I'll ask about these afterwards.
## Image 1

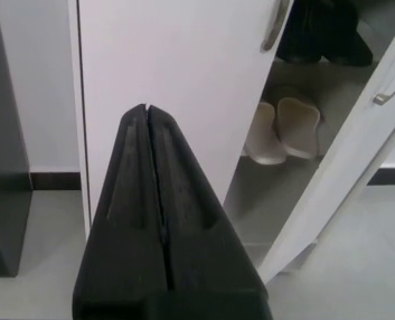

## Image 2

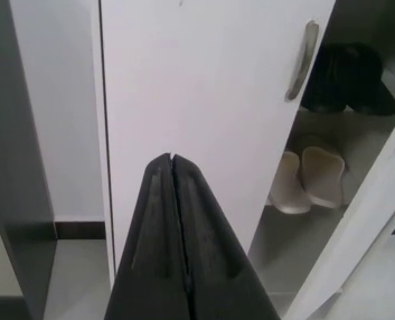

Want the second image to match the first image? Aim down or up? down
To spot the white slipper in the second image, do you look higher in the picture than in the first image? no
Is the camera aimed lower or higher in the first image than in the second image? lower
